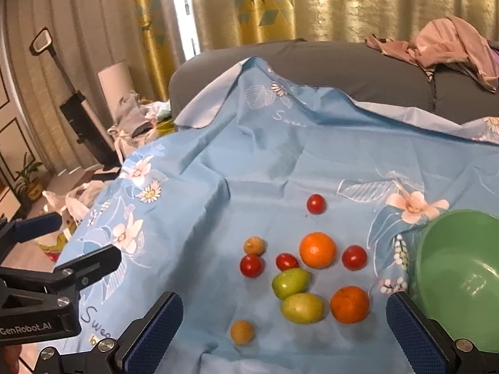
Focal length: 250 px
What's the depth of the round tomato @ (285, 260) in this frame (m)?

0.296 m

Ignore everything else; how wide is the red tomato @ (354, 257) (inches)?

1.3 in

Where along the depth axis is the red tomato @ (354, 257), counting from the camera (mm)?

286 mm

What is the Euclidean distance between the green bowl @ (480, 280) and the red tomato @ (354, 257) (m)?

0.191 m

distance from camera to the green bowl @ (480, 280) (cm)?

25.1 cm

